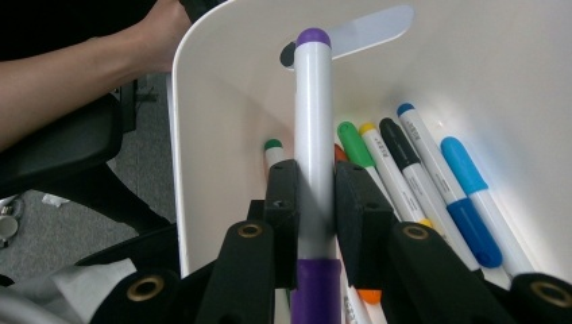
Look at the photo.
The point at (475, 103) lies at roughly 21.0 centimetres from the camera.
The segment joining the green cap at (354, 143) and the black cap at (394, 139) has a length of 3.1 centimetres.
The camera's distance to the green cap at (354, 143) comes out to 23.7 centimetres.
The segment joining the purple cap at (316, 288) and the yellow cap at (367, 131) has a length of 17.7 centimetres.
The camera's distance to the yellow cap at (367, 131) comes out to 24.1 centimetres.
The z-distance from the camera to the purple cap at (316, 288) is 8.6 centimetres.
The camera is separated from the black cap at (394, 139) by 23.1 centimetres.
